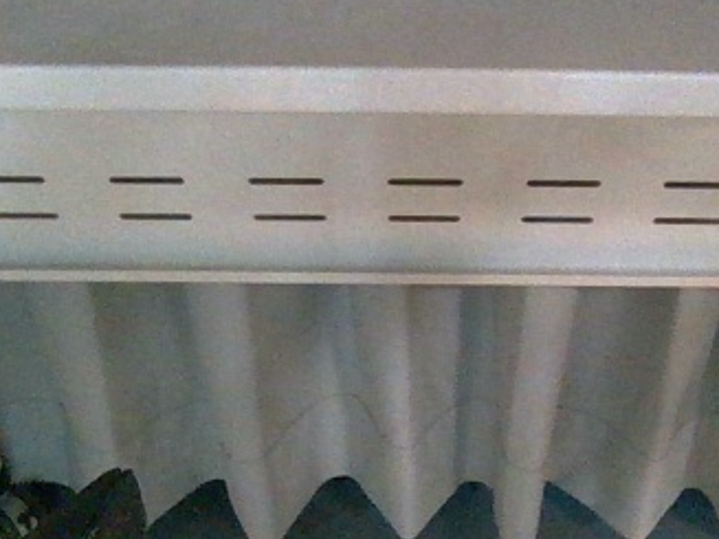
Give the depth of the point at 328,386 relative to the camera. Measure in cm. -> 79.2 cm
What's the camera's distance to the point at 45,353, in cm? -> 73.0 cm
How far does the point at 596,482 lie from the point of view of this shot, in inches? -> 32.3 in
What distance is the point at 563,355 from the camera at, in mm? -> 697 mm
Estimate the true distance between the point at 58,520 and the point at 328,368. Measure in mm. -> 701 mm
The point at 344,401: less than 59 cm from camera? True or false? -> false
